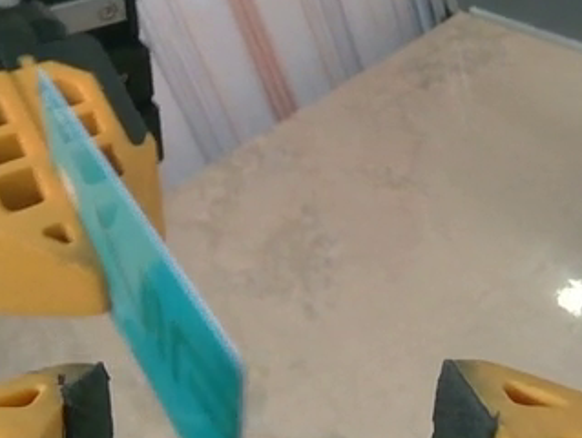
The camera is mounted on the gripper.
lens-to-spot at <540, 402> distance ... 3.3 inches.
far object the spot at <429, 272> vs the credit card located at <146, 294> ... The spot at <429, 272>.
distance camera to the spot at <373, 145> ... 29.8 inches.
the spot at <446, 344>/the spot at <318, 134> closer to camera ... The spot at <446, 344>.
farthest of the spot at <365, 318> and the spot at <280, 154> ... The spot at <280, 154>.
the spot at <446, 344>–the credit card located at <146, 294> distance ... 17.6 inches.
